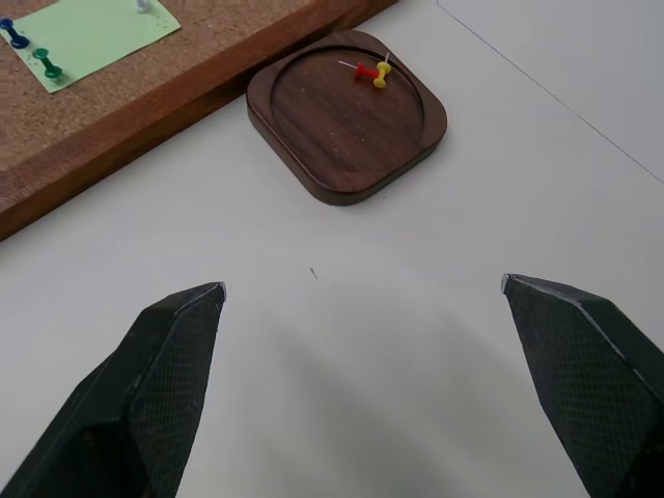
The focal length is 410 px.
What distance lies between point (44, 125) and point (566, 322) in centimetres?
22.1

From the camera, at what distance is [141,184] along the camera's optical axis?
0.194 meters

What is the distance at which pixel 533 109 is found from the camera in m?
0.241

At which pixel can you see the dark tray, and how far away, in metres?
[310, 125], 0.205 metres

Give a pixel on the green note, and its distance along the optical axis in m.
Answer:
[93, 29], 0.211 m

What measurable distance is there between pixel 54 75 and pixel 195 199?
92mm

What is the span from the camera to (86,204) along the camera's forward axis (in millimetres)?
187

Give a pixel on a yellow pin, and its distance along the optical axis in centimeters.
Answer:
(381, 74), 21.7 centimeters

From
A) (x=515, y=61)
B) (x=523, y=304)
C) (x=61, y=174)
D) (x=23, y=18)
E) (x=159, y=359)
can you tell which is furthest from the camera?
(x=515, y=61)

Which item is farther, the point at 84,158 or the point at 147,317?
the point at 84,158

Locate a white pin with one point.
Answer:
(142, 5)

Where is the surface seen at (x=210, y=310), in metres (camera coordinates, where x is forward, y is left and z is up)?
(0.094, 0.027, -0.014)

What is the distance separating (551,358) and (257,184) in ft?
0.501

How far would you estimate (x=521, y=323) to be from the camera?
0.316 ft

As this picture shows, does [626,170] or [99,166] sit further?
[626,170]

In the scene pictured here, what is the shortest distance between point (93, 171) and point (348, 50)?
5.74 inches

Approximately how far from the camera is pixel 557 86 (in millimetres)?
251

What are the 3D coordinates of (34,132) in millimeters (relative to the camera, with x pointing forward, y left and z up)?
(186, 135, 55)

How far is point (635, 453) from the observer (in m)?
0.060

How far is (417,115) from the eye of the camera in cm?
21.6

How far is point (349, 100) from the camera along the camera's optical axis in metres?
0.214
